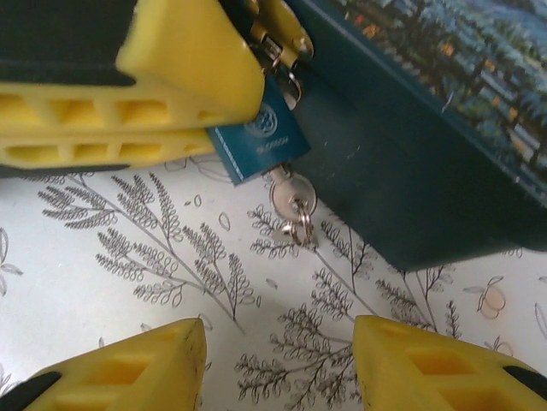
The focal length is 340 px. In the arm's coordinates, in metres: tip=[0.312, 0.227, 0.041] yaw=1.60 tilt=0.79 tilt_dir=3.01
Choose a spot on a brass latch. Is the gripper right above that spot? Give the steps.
Brass latch: at (286, 30)
Where the gripper would land: (267, 331)
Offset right in the picture ≈ -0.004 m
Offset up in the picture ≈ 0.065 m
Picture right, in the arm's axes = (cos(yaw), sin(yaw)) = (cos(1.60), sin(1.60)) = (-0.029, 1.000)
Picture up, in the arm's axes = (-sin(yaw), cos(yaw)) = (-1.000, -0.029)
Move = offset right × picture right + offset up × picture up = -0.004 × (-0.029, 1.000) + 0.065 × (-1.000, -0.029) = (-0.065, -0.006) m
New position = tip + move = (0.312, 0.227) + (-0.065, -0.006) = (0.247, 0.221) m
Distance to move = √((-0.065)² + (-0.006)²) = 0.065 m
Lined up (within 0.02 m)? 0.065 ≥ 0.02, so no
